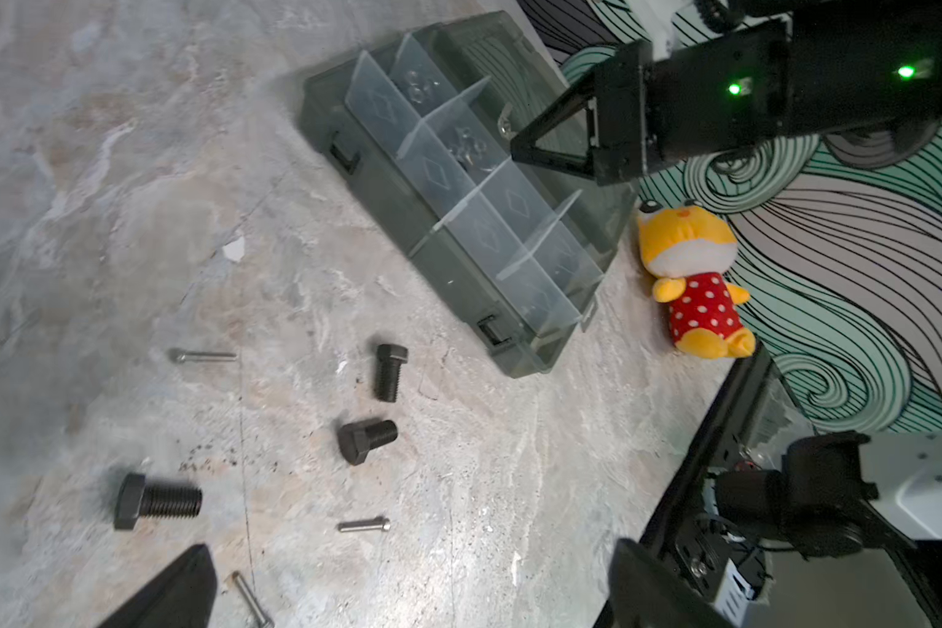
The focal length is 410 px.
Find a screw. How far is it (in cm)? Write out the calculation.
Location: (359, 437)
Edge pixels: (340, 447), (397, 435)
Size in the image = √((397 − 340)² + (447 − 435)²) = 58 px
Actual size ≈ 4.2 cm
Distance = focal length × actual size ÷ size in the image = 410 × 4.2 ÷ 58 = 29.7 cm
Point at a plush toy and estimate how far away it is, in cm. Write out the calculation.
Location: (687, 239)
Edge pixels: (679, 208), (715, 358)
Size in the image = √((715 − 679)² + (358 − 208)²) = 154 px
Actual size ≈ 17.3 cm
Distance = focal length × actual size ÷ size in the image = 410 × 17.3 ÷ 154 = 46.1 cm
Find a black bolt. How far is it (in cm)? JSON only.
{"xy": [146, 501], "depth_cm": 22.4}
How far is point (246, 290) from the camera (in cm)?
30.0
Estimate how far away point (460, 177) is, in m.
0.365
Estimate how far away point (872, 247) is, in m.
0.520
